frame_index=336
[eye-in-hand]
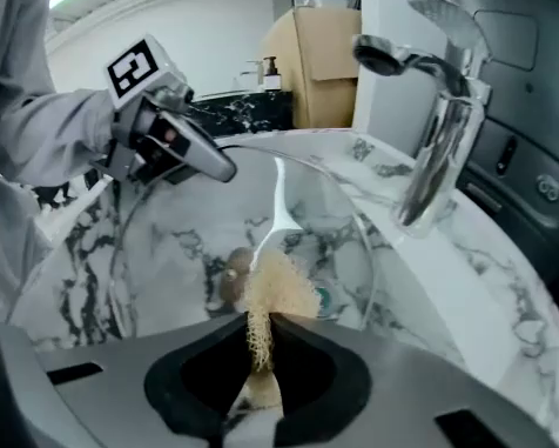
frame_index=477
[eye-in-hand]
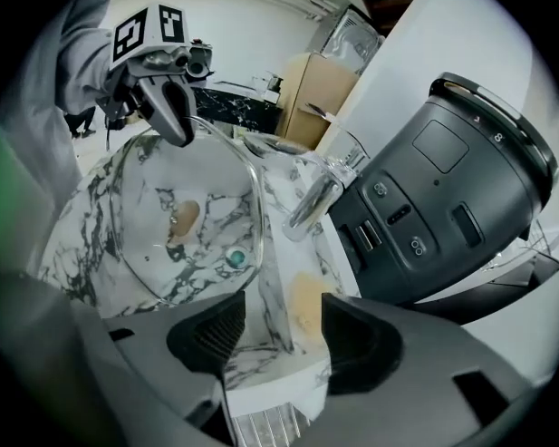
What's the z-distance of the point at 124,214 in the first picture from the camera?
It's about 21.7 centimeters away.

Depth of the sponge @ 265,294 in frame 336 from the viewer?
Close to 11.2 centimeters.

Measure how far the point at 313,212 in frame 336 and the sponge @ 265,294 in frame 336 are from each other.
About 24.9 centimeters, straight-line.

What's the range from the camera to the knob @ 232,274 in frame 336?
Somewhere near 19.6 centimeters.

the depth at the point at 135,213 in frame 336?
24.8 centimeters, roughly.

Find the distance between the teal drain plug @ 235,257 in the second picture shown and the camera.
Its depth is about 31.5 centimeters.

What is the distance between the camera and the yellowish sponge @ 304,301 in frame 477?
Depth: 18.6 centimeters.

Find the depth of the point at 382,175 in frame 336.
It's about 25.0 centimeters away.

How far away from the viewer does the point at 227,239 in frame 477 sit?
About 33.1 centimeters.

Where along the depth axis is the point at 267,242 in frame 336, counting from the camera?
Around 32.9 centimeters.

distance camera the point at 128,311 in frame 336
Depth: 18.1 centimeters.

